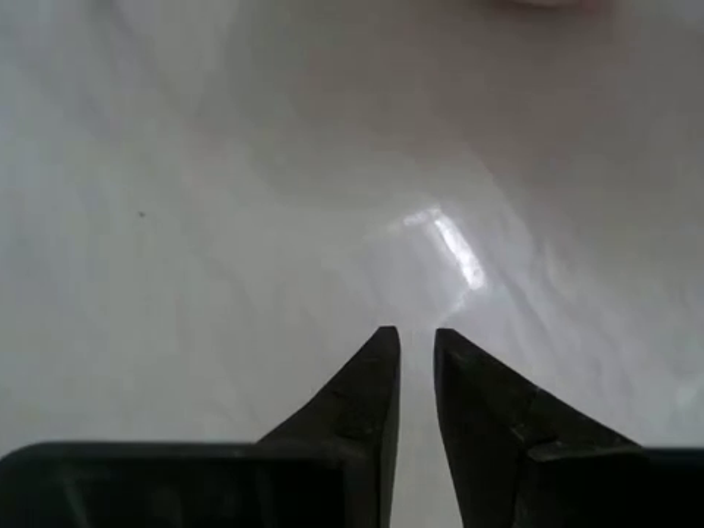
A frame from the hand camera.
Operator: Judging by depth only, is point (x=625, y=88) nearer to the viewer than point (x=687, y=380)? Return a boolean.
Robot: False
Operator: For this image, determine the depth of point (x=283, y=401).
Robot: 18.7 cm.
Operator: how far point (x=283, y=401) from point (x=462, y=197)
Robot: 11.4 cm.
